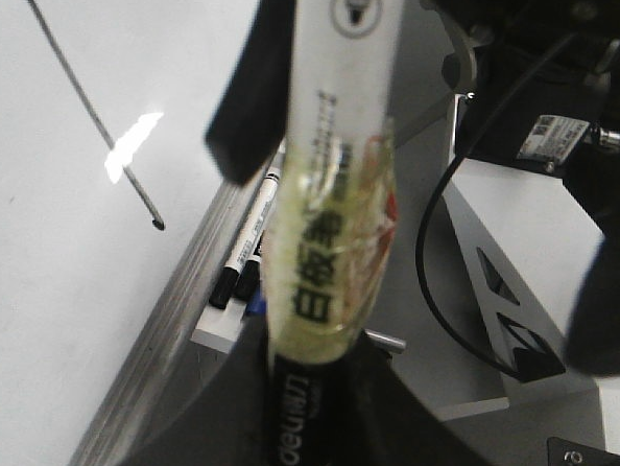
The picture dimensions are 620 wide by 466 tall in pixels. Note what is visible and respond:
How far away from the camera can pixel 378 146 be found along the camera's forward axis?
9.0 cm

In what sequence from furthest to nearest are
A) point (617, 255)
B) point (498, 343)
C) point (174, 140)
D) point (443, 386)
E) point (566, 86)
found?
point (443, 386) > point (498, 343) > point (566, 86) > point (174, 140) > point (617, 255)

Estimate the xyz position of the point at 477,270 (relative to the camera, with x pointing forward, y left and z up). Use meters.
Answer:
(0.470, -0.151, -0.033)

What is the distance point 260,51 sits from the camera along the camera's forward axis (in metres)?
0.106

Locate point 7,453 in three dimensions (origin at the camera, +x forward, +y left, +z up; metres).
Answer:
(0.173, 0.100, -0.073)

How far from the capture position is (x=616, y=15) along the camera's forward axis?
18.2 centimetres

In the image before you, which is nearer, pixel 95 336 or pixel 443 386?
pixel 95 336

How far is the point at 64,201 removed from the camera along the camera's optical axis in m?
0.205

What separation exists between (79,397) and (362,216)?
0.477 feet

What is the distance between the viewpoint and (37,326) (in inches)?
7.39

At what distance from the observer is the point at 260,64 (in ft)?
0.346

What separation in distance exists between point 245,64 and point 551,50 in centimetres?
31.8

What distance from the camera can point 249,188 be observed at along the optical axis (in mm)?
269

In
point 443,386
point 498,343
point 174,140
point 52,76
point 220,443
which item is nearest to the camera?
point 220,443

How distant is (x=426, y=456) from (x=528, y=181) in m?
0.426

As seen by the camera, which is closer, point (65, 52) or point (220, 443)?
point (220, 443)

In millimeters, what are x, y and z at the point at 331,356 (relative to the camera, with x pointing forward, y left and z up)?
(92, -4, -22)

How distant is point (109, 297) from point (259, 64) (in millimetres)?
139

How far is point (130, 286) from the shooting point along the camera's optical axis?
216 mm

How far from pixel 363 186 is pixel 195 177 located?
0.563 feet

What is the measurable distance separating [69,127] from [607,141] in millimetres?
356

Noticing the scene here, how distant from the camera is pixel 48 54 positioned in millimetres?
216

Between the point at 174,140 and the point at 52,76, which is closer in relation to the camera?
the point at 52,76
